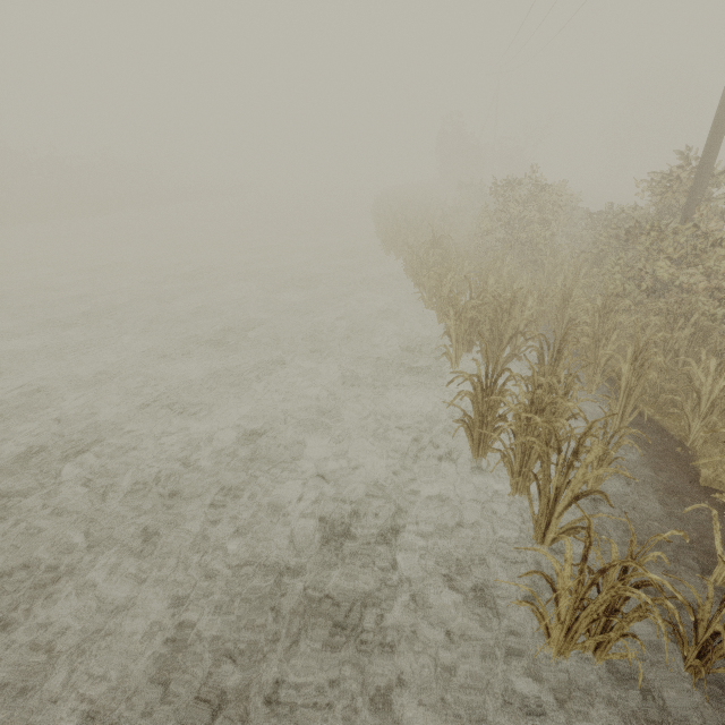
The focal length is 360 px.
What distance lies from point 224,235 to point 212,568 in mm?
24776

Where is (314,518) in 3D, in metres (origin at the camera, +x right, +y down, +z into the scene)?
(-0.62, 2.01, 4.67)

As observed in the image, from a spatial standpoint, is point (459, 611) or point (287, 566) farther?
point (287, 566)

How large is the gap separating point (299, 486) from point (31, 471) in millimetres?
4118

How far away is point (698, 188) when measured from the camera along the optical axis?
780 centimetres

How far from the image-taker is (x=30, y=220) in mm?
31812

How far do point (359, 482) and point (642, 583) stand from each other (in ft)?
10.9

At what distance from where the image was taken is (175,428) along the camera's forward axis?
6309mm

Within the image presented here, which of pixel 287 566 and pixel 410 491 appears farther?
pixel 410 491

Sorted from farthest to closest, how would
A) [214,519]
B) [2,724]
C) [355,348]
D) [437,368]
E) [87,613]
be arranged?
1. [355,348]
2. [437,368]
3. [214,519]
4. [87,613]
5. [2,724]

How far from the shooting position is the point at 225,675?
3.24m

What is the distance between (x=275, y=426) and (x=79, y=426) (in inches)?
137

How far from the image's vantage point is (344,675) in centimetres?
323

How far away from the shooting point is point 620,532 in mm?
4344

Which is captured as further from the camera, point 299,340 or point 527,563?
point 299,340

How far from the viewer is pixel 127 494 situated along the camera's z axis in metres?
5.05

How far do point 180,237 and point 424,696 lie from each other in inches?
1077

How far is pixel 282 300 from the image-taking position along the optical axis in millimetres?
12281

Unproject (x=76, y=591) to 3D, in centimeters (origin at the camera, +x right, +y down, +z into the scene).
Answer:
(-308, 247, 391)

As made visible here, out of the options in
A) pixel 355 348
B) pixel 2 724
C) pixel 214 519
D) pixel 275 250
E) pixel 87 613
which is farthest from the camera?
pixel 275 250

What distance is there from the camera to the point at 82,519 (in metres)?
4.71
